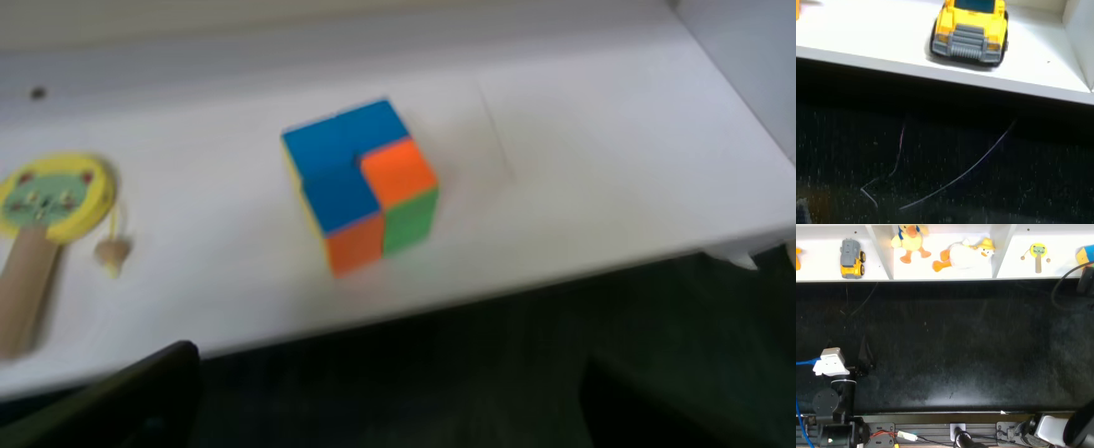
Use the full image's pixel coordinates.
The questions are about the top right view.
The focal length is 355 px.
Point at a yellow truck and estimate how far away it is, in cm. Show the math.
Pixel: (971, 11)
Endpoints: (943, 5), (1006, 17)
Apparent size = √((1006 − 943)² + (17 − 5)²) = 64 px
Actual size ≈ 5.1 cm
Depth = focal length × actual size ÷ apparent size = 355 × 5.1 ÷ 64 = 28.3 cm
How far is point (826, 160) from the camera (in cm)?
32.0
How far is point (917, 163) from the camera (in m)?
0.332
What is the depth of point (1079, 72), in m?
0.314
